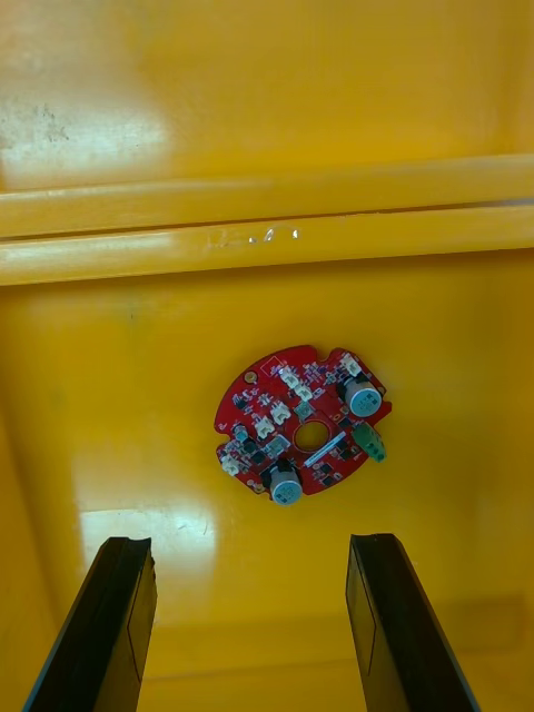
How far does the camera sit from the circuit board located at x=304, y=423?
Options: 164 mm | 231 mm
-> 231 mm
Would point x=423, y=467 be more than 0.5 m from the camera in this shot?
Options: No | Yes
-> No
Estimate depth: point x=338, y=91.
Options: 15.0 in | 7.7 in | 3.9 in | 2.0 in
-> 7.7 in
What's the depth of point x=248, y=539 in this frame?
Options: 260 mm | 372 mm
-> 260 mm
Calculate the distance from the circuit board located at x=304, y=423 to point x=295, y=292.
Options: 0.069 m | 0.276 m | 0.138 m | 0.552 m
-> 0.069 m
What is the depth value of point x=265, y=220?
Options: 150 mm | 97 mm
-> 150 mm
